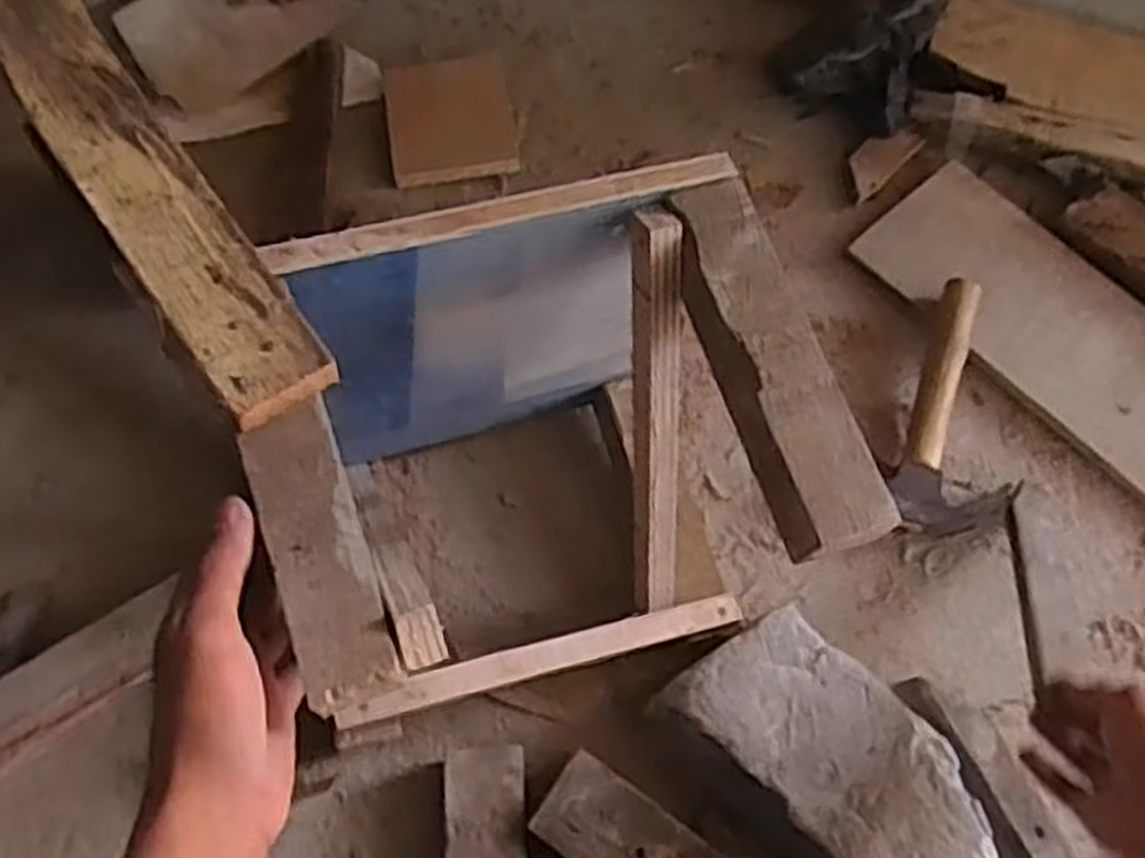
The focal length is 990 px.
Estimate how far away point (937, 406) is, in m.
0.753
